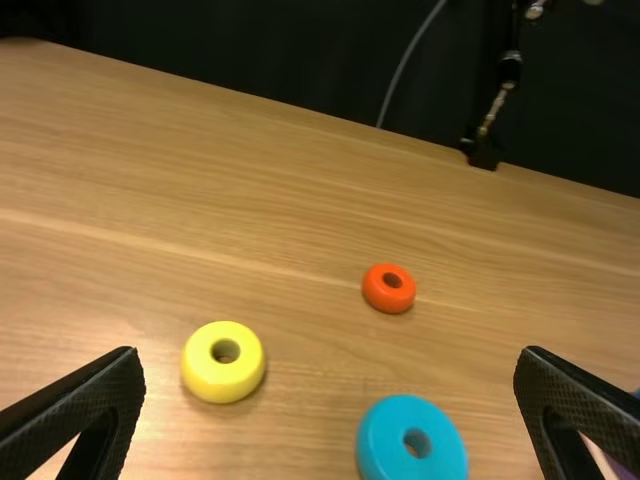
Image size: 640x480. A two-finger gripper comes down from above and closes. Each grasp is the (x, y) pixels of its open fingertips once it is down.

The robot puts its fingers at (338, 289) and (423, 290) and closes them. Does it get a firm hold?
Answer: Yes

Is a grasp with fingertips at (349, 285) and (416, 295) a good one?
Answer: Yes

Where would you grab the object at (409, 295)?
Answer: [[350, 275], [421, 313]]

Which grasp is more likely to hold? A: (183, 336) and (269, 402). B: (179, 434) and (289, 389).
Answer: A

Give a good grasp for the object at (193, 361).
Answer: [[162, 363], [279, 375]]

